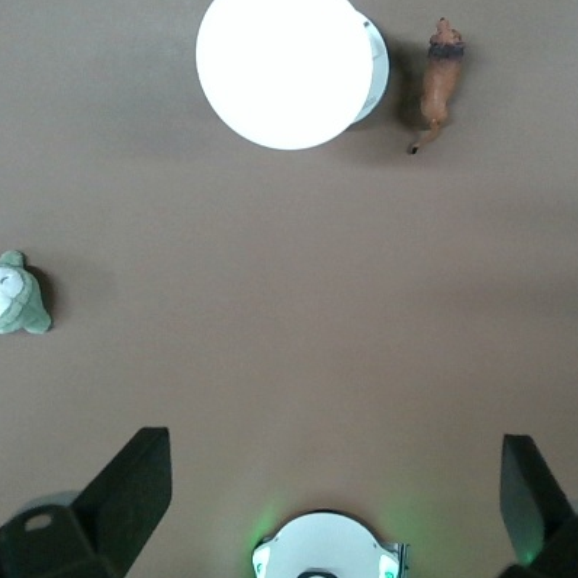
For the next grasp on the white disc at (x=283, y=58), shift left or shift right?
left
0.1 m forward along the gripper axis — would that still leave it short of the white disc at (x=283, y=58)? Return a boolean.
true
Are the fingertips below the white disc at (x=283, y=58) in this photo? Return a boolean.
true
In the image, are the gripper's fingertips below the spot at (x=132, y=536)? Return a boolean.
false
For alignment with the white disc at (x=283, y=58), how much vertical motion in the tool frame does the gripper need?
up by 0.170 m
